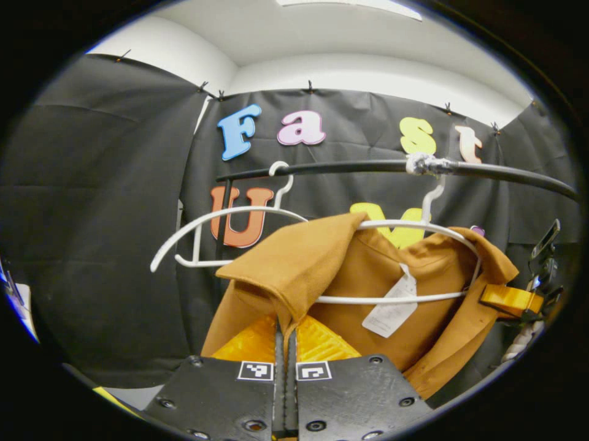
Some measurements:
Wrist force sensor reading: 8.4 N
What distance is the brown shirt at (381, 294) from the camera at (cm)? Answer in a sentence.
I'd estimate 17.4 cm.
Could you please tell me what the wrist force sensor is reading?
8.4 N
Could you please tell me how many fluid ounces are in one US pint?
16 US fluid ounces
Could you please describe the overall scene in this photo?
A brown garment with a white tag hangs on a white hanger from a dark rail, with another white hanger beside it that is empty. Behind them, colourful letters are attached to a black cloth backdrop. Part of a gripper with small black-and-white markers is visible at the bottom, and another device holds the garment's edge at the right.
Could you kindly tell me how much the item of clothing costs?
I'm sorry, but its price can't be told from this photo.
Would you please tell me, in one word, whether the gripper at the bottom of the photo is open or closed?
Closed
